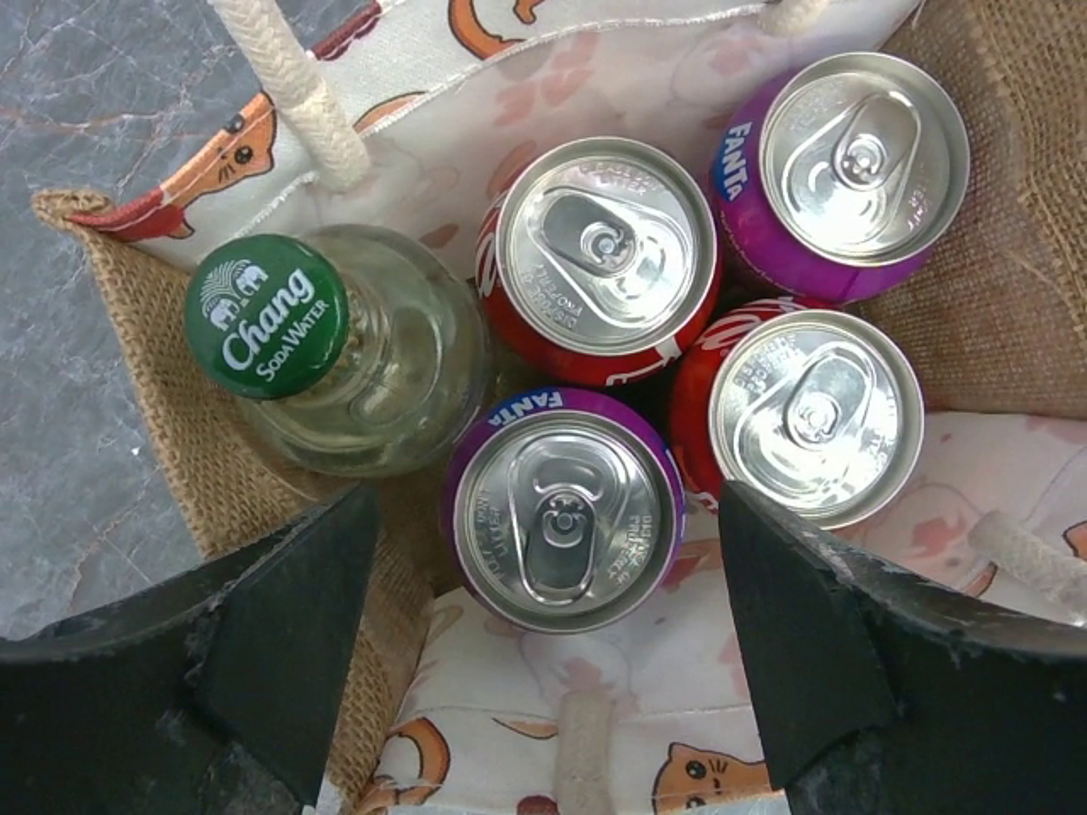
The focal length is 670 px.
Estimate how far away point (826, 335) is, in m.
0.162
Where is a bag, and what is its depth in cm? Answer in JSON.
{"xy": [540, 75], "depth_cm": 15.6}
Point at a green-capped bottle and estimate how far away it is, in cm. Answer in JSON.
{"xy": [349, 343], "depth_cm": 11.2}
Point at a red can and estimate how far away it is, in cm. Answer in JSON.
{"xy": [598, 262], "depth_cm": 16.2}
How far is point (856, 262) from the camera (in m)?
0.163
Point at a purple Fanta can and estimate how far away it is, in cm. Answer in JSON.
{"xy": [839, 174], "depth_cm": 16.3}
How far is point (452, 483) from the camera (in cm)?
15.9
